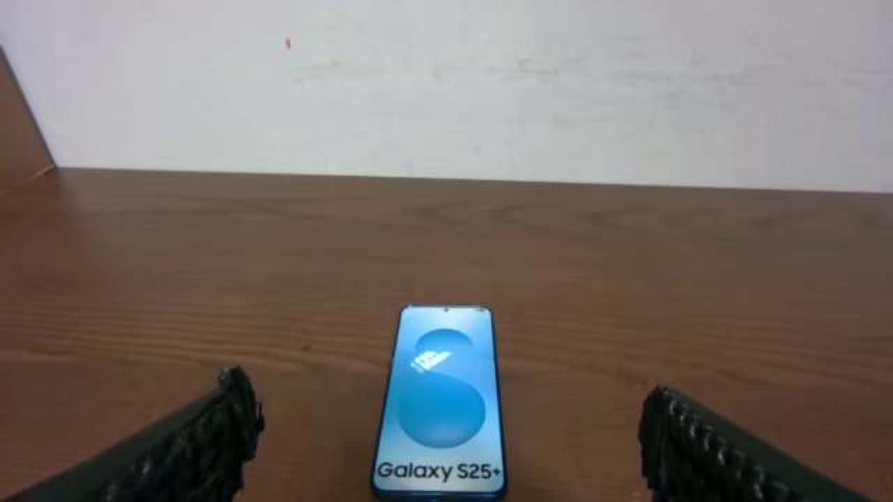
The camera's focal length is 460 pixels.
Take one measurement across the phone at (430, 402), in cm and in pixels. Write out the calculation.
Real size ≈ 7.4 cm
Opposite edges: (384, 402), (500, 402)
Apparent size = 500 - 384 = 116 px
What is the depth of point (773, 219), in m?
0.53
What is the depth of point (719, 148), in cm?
59.0
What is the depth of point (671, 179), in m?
0.61
